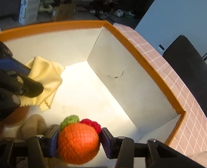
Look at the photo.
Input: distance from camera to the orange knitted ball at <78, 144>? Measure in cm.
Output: 10 cm
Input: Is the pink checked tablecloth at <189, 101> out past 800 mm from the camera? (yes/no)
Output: no
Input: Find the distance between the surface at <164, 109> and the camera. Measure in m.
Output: 0.22 m
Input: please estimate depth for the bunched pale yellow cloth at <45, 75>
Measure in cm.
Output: 14 cm
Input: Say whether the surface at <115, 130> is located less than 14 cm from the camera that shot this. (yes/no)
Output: no
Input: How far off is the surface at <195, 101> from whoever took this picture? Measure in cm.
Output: 51 cm
